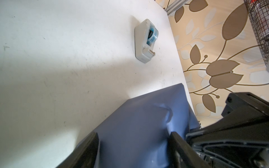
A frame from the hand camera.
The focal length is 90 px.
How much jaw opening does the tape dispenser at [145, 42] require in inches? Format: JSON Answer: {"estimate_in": 2.5}
